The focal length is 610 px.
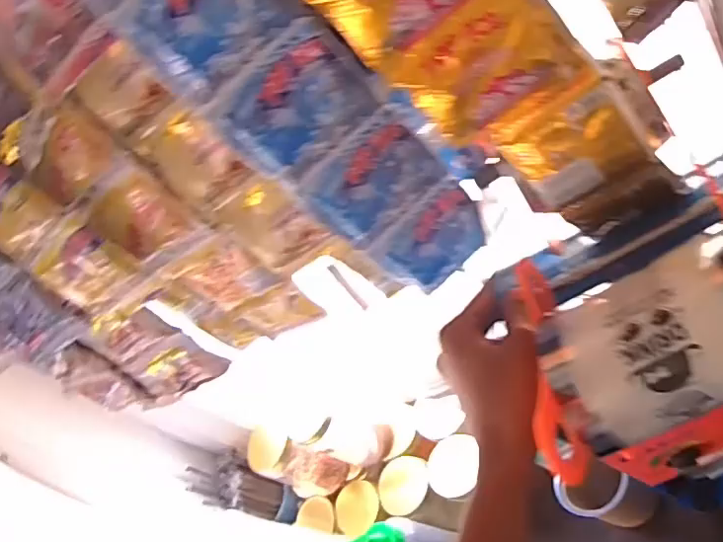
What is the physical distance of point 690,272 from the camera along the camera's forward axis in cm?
28.9

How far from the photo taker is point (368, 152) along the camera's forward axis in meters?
0.424

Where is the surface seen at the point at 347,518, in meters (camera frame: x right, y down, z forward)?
(-0.039, 0.363, 0.851)

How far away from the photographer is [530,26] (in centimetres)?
33.9

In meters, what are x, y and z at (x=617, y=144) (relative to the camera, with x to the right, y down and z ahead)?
(0.180, -0.090, 0.399)

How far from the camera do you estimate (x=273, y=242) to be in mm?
495

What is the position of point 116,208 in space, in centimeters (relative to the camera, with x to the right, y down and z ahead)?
(-20.2, -4.3, 46.6)

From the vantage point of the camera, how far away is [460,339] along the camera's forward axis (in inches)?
15.57

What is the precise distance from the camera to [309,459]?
90.3 centimetres

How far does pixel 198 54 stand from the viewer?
0.349 meters

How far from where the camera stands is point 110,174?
0.437m

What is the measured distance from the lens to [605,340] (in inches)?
12.11
